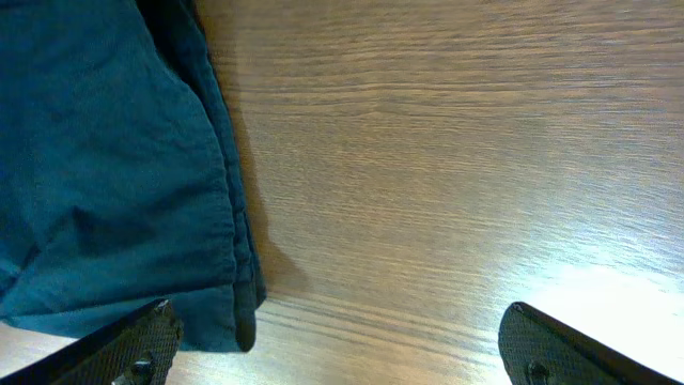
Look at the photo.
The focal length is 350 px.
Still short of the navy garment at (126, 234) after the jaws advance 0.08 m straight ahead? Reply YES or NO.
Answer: YES.
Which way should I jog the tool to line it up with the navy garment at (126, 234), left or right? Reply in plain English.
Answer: Left.
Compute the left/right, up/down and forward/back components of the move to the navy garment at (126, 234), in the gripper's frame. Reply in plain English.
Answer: Shift 0.180 m left, 0.083 m down and 0.176 m forward.
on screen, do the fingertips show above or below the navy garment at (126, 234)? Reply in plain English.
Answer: The fingertips appear below the navy garment at (126, 234) in the shot.
